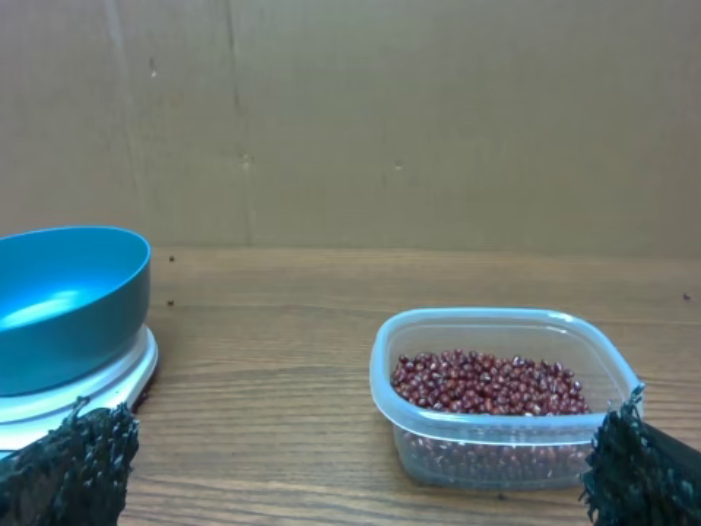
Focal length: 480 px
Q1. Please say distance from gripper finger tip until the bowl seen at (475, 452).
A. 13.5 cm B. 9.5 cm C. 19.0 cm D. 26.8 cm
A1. C. 19.0 cm

